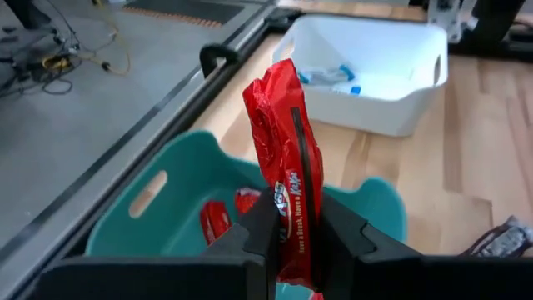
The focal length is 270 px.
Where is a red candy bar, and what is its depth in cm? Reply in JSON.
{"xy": [215, 221], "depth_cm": 25.7}
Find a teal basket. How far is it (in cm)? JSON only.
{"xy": [206, 174], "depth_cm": 27.8}
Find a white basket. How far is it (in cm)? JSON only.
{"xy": [393, 51], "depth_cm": 37.5}
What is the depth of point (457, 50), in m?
0.428
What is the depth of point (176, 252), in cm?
25.5
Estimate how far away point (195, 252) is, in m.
0.254
